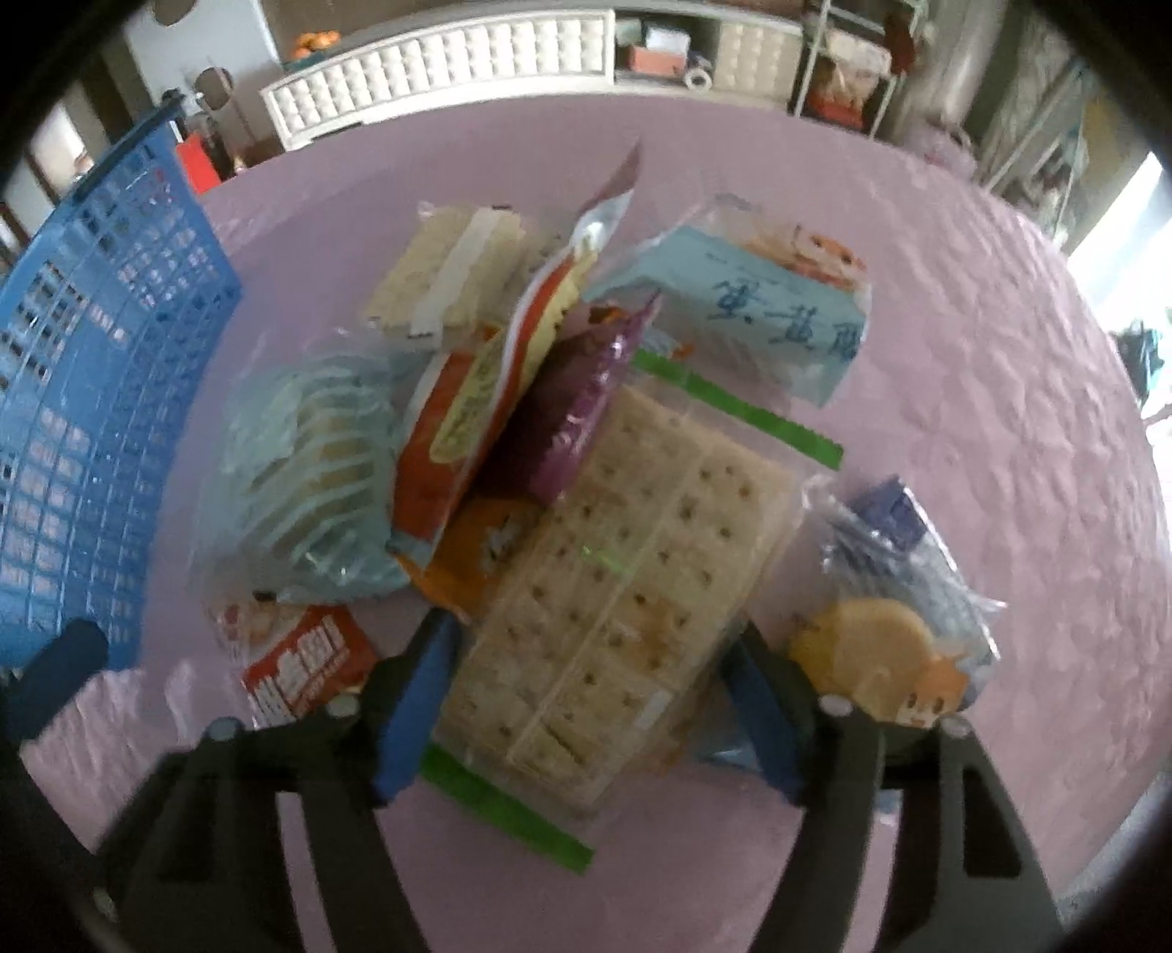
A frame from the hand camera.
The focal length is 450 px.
Q1. How wide does the hand have to open to take the biscuit packet at pixel (616, 607)? Use centimetres.
A1. 5.6

Q2. How far off is the biscuit packet at pixel (616, 607) from whoever took this picture? Use centimetres.
A2. 10.5

